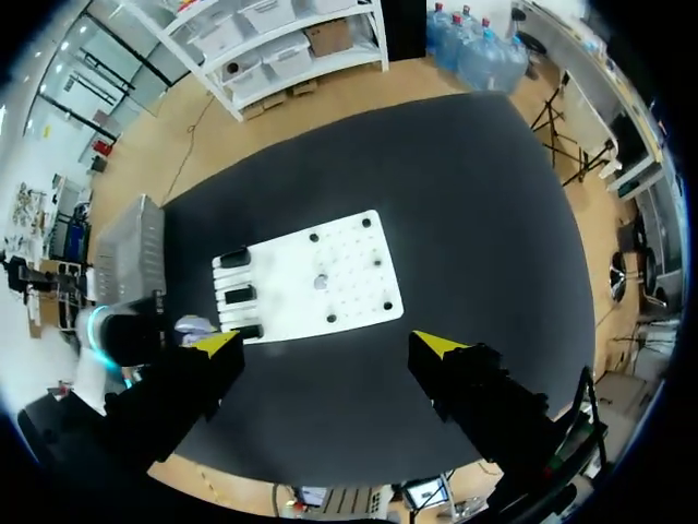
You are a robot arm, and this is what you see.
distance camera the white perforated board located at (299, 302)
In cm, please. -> around 33.2 cm
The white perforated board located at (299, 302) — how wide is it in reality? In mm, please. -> around 156 mm
